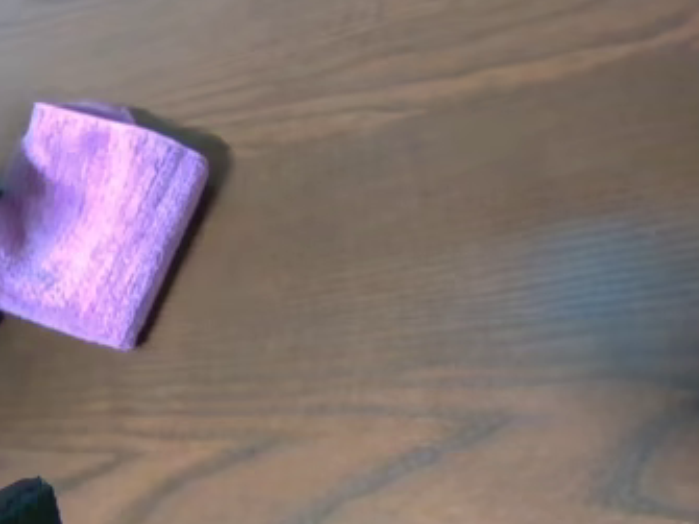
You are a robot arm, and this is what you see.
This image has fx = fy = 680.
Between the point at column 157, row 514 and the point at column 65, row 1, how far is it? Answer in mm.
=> 463 millimetres
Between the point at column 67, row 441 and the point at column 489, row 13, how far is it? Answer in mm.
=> 344 millimetres
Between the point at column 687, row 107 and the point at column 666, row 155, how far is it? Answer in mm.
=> 29 millimetres
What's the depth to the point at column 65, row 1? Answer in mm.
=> 600 millimetres
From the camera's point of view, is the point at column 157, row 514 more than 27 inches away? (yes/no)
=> no
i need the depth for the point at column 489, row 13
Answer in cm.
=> 40.3 centimetres
